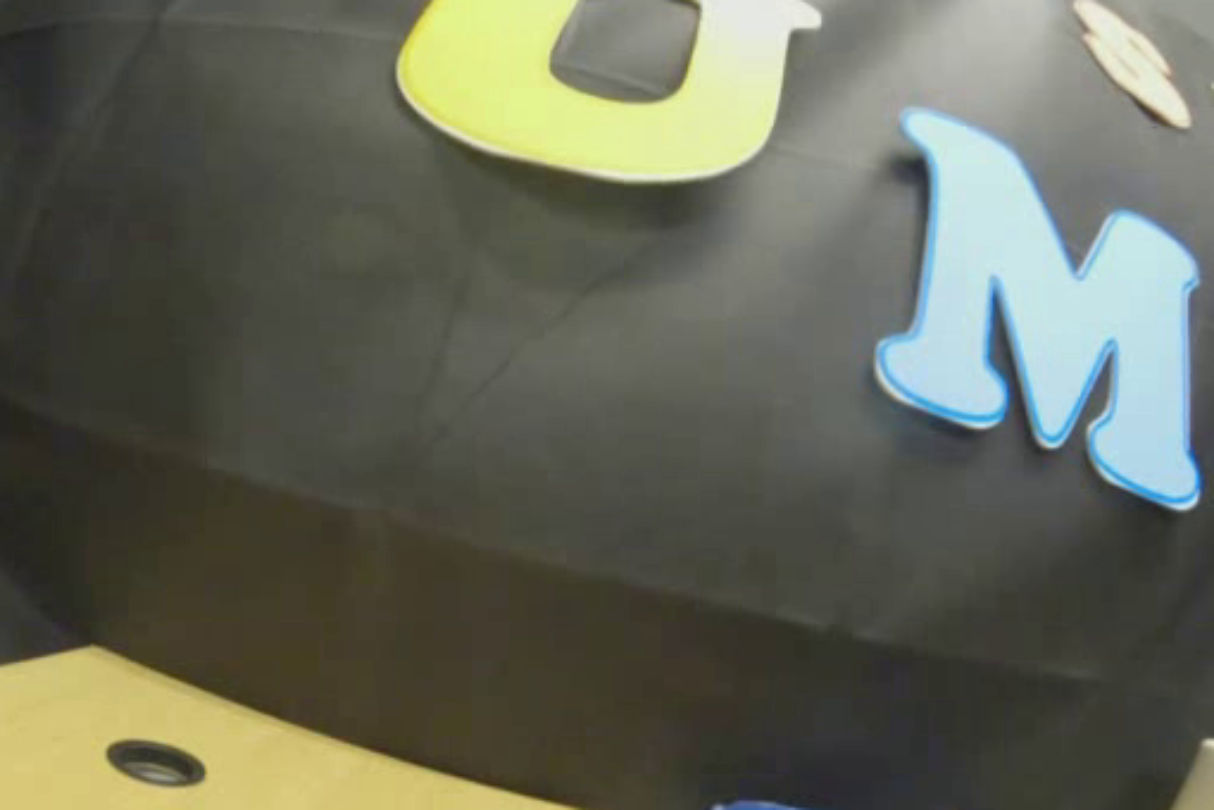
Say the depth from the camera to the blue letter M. Around 51.9 cm.
